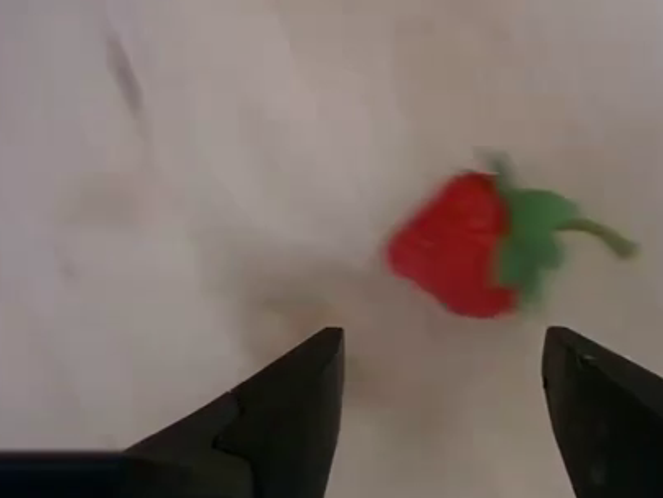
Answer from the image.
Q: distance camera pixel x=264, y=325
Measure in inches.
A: 5.5 in
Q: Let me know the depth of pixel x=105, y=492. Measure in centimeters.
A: 3.9 cm
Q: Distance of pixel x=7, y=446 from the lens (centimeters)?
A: 15.2 cm
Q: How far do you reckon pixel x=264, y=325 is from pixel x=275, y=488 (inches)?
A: 2.8 in
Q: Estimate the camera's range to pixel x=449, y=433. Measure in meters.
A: 0.131 m
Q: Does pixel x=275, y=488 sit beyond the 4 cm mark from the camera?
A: Yes
